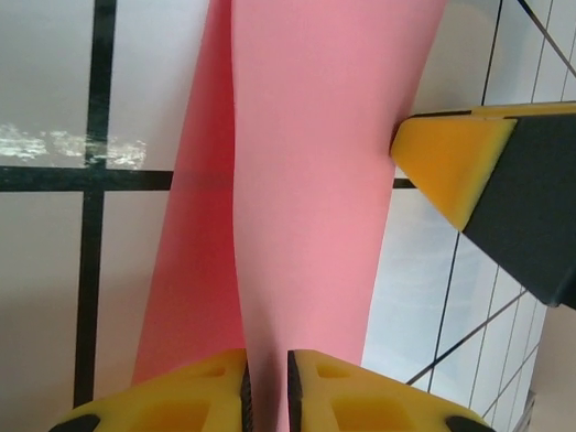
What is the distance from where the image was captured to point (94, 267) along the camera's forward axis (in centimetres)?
7.8

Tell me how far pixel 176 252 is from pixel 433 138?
0.299ft

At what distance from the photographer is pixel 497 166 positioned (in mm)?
127

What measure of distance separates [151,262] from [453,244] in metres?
0.182

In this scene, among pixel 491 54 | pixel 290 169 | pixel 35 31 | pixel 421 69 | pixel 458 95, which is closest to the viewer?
pixel 35 31

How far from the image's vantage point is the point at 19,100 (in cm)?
6.3

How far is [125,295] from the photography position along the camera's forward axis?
0.277 feet

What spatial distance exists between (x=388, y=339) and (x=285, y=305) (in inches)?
3.29

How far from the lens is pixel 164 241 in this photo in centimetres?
8.9

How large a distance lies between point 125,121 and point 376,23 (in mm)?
91

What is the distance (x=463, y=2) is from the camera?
7.10 inches

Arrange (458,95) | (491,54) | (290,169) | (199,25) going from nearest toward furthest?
(199,25)
(290,169)
(458,95)
(491,54)

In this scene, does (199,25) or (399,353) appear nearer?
(199,25)

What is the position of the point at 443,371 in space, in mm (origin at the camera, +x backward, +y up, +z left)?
(-264, -93, -92)

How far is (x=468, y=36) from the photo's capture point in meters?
0.192

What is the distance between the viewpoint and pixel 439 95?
181 mm

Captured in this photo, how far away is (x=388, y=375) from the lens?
0.649 ft

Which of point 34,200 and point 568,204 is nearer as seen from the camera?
point 34,200

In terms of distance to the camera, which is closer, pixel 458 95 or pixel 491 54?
pixel 458 95

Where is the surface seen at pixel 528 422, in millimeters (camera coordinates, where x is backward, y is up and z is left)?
(-632, -292, -339)

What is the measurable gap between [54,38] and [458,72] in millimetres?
171

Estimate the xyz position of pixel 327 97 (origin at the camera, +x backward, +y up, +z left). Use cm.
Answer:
(-12.2, 3.3, -1.1)
